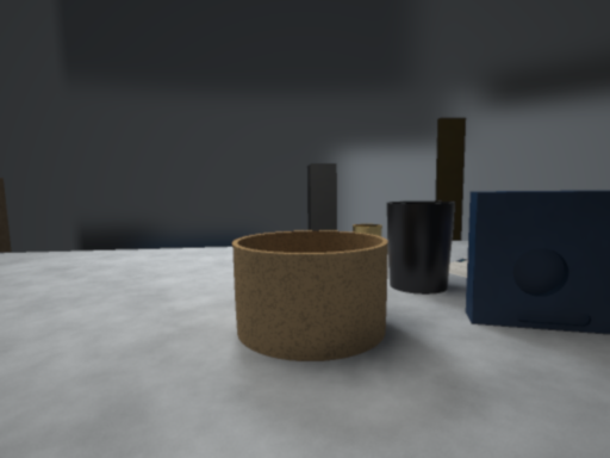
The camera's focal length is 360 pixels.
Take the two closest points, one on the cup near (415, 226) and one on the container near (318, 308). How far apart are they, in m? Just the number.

0.08

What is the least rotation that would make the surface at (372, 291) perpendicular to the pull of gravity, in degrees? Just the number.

89

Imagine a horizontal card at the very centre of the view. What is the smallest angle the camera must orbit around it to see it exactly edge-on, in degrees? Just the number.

7

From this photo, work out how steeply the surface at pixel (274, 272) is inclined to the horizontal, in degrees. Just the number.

90

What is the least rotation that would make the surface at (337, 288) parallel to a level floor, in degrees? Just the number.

90

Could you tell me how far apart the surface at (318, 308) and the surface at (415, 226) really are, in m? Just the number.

0.20

